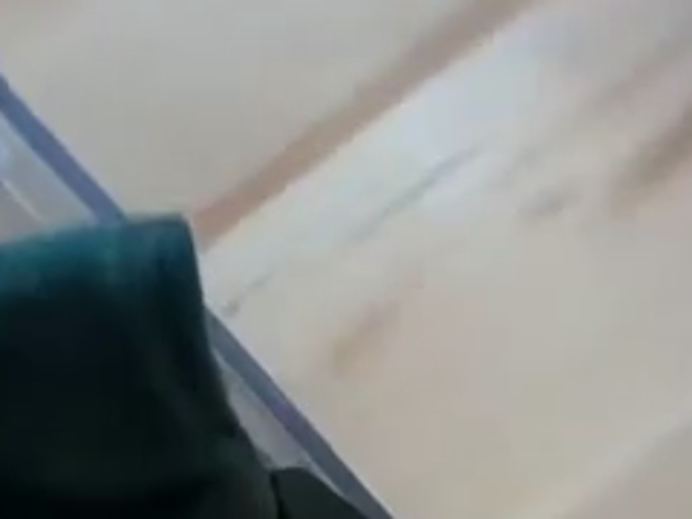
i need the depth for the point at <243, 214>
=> 17.8cm
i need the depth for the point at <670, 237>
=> 19.9cm
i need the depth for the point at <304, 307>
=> 18.1cm
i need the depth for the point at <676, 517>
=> 20.1cm
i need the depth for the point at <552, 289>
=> 19.3cm
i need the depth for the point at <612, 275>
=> 19.6cm
